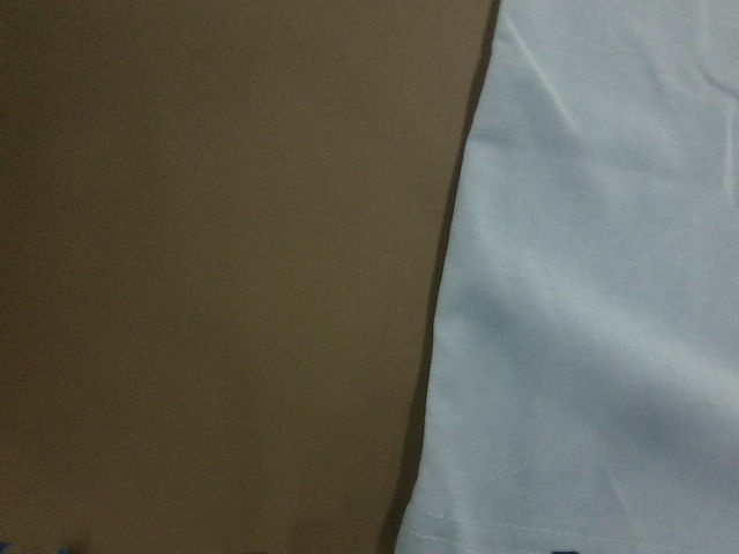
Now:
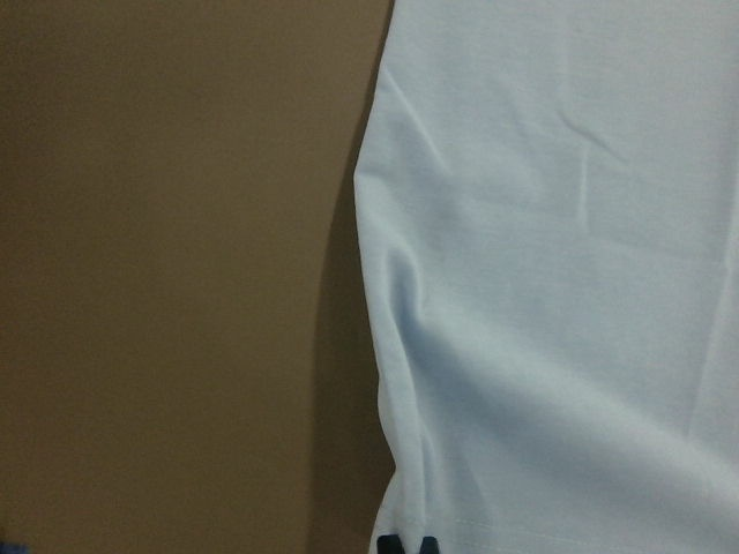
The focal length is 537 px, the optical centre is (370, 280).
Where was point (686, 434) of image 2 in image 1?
out of view
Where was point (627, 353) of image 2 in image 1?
out of view
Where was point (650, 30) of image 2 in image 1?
out of view
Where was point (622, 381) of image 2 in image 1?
out of view
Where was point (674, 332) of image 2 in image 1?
out of view
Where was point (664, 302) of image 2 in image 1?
out of view
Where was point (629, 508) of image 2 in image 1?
out of view
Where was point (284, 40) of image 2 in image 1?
out of view
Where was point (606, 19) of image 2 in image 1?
out of view
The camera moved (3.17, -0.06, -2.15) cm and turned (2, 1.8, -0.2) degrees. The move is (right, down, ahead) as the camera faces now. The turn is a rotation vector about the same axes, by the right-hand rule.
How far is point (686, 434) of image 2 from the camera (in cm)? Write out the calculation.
Match in image 1: out of view, so can't triangulate
Depth by eye ≈ 19.0 cm
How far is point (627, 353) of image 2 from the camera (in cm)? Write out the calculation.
Match in image 1: out of view, so can't triangulate
Depth by eye ≈ 19.0 cm
